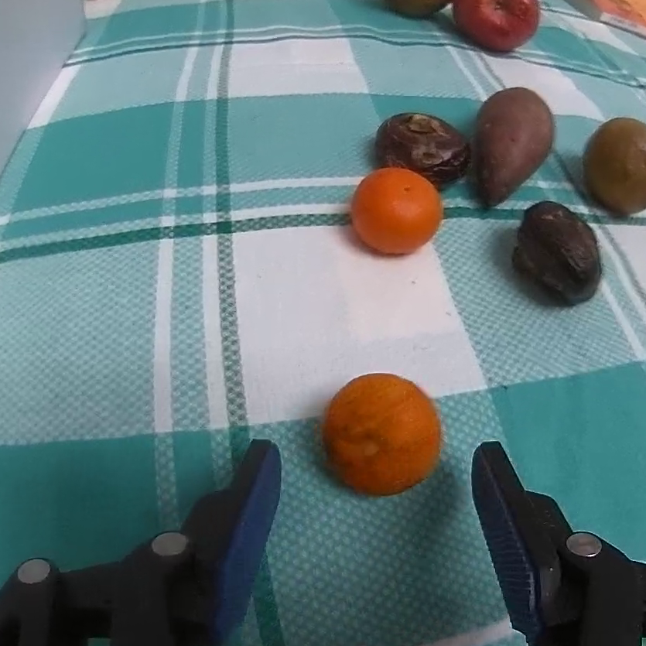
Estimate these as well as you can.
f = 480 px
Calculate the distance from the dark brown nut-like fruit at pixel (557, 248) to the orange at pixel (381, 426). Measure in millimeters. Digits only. 92
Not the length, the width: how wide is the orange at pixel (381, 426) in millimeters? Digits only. 30
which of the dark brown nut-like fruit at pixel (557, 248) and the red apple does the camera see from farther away red apple
